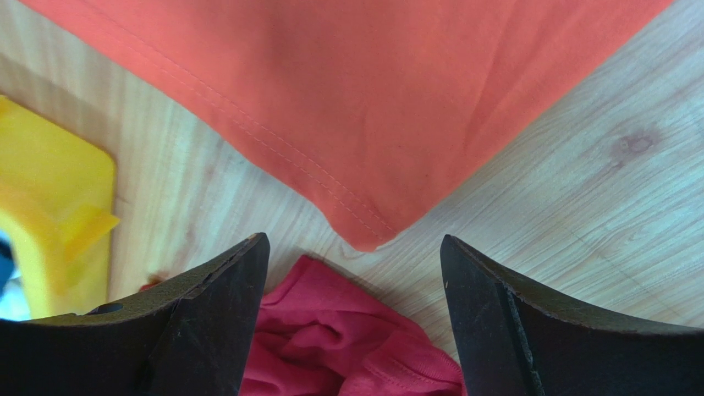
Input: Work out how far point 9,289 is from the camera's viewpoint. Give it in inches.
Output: 8.3 in, roughly.
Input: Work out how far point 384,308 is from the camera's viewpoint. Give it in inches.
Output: 7.7 in, roughly.
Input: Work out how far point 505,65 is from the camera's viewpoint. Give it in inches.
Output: 4.7 in, roughly.
